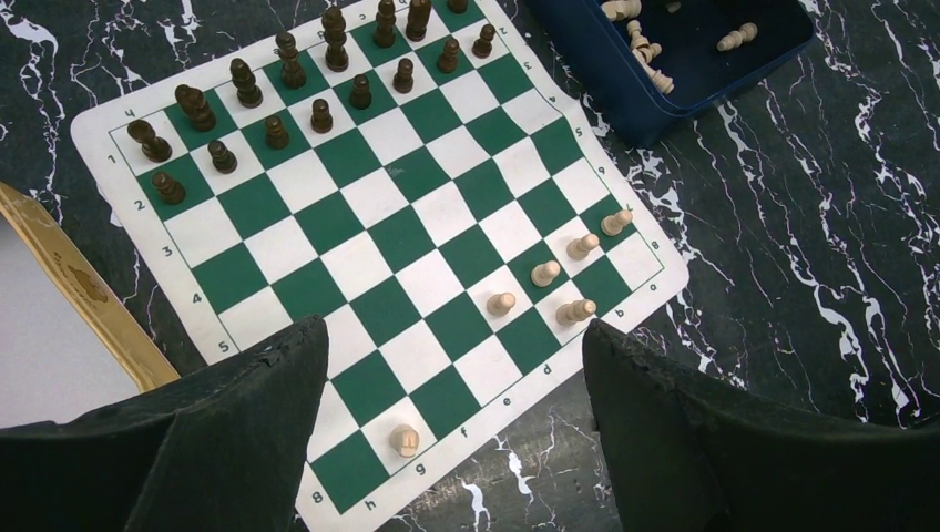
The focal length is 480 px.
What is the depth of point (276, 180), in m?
0.335
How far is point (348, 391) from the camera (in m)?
0.313
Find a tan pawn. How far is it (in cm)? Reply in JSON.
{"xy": [575, 310], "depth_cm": 33.0}
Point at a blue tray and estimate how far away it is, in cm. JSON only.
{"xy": [713, 74], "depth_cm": 44.0}
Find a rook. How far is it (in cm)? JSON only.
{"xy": [154, 146], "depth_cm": 31.0}
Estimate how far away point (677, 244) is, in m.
0.392
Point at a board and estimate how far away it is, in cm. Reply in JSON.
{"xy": [370, 226], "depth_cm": 34.1}
